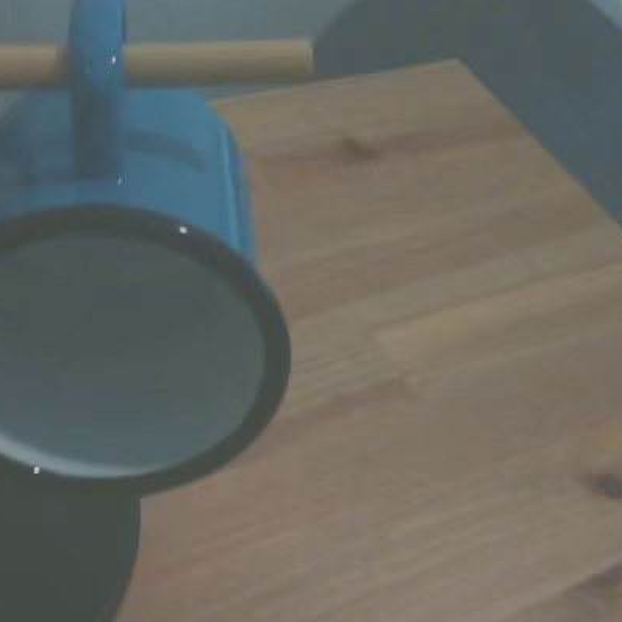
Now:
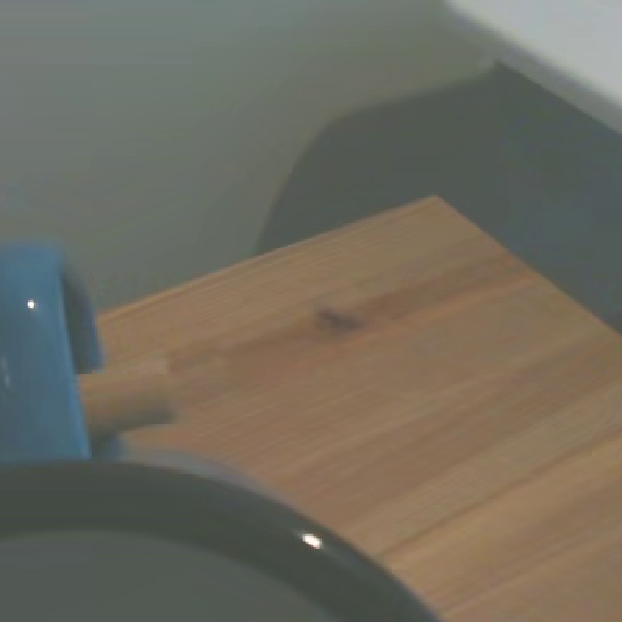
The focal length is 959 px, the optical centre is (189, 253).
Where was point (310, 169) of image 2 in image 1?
[338, 36]
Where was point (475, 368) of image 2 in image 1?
[467, 203]
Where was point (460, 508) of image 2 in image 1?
[436, 304]
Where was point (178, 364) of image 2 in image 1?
hidden
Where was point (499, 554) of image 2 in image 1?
[461, 340]
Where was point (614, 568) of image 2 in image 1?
[552, 364]
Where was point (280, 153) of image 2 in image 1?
[313, 16]
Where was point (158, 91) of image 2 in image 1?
out of view
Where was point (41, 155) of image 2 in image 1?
out of view
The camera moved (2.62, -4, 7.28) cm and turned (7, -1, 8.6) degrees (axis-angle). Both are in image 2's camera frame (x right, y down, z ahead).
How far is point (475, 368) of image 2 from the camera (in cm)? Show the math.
In image 1: (467, 203)
Lens distortion: small
Without the rotation = (467, 203) rotated by (-7, 1, -8.6) degrees = (483, 277)
Parallax in y = 277 − 368 = -91 px
Pixels from centre = 277 − 253 = 24 px
Depth = (focal length × move down − pixels from centre × move ahead) ÷ parallax = (959 × (-4) − 24 × 7.28) ÷ (-91) = (-3836 − 174.72) ÷ (-91) = -4010.72 ÷ (-91) = 44.1 cm
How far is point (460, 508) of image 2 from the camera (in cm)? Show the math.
In image 1: (436, 304)
Lens distortion: small
Without the rotation = (436, 304) rotated by (-7, 1, -8.6) degrees = (471, 383)
Parallax in y = 383 − 508 = -125 px
Pixels from centre = 383 − 253 = 130 px
Depth = (focal length × move down − pixels from centre × move ahead) ÷ parallax = (959 × (-4) − 130 × 7.28) ÷ (-125) = (-3836 − 946.4) ÷ (-125) = -4782.4 ÷ (-125) = 38.3 cm
